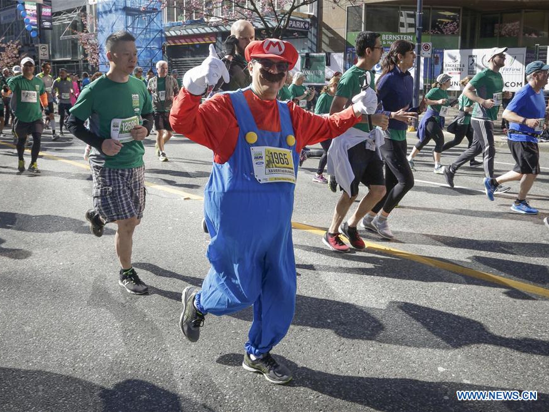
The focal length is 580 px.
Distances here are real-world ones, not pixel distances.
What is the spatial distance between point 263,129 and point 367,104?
2.32 ft

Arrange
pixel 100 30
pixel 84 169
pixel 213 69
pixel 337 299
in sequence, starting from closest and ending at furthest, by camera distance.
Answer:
pixel 213 69 → pixel 337 299 → pixel 84 169 → pixel 100 30

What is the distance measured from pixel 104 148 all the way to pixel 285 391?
222 centimetres

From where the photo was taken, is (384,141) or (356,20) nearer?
(384,141)

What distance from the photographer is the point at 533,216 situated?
7025 mm

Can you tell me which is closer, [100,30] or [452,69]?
[452,69]

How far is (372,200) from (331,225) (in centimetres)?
47

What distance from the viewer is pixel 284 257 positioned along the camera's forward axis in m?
3.09

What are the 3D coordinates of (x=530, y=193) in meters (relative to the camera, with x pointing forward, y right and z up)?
(8.44, 3.74, 0.18)

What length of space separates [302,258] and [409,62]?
2.12m

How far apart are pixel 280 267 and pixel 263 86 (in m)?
0.94

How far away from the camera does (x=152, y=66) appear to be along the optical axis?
4311 cm

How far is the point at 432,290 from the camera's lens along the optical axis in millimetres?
4482

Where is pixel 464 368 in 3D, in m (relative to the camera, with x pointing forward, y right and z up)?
(3.25, 1.07, -0.91)

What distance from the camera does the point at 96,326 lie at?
3844 millimetres

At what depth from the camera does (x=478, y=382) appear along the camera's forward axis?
309 centimetres

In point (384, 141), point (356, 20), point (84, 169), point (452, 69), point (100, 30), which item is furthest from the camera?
point (100, 30)

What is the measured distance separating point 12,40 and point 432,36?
47.9 meters

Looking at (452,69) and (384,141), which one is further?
(452,69)

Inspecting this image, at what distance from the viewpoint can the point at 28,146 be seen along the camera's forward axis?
45.4ft

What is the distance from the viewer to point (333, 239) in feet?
18.3

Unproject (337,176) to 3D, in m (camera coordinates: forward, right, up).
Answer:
(5.31, 0.58, 0.27)

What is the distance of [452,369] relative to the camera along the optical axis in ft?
10.7
